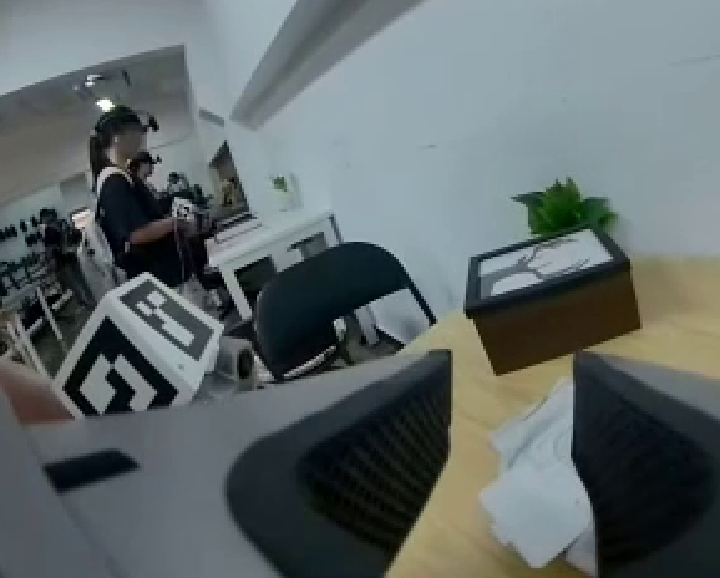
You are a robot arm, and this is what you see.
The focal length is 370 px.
Q1. What's the length of the vector from the spot at (340, 307) to the spot at (472, 61), in millimeters? No need to be exact. Number only.
A1. 764

Q2. Can you tell how far the black chair at pixel (327, 295) is from the camera, in millimeters? No need to be exact. Number only.
A2. 1139

